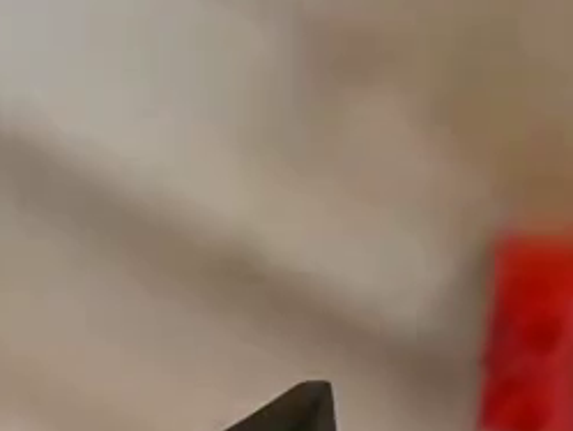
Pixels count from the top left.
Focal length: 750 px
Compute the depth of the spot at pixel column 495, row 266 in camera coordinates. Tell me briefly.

About 5.2 inches from the camera.

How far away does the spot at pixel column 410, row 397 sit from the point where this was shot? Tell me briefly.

That's 5.8 inches.

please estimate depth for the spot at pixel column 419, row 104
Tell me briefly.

Close to 4.9 inches.

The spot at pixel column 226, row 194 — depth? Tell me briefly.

About 5.6 inches from the camera.

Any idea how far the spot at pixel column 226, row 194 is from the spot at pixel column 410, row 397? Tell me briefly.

Best guess: 2.1 inches.

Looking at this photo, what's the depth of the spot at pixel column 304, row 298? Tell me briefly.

I'd estimate 5.7 inches.

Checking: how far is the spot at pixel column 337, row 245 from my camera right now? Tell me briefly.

5.5 inches from the camera.

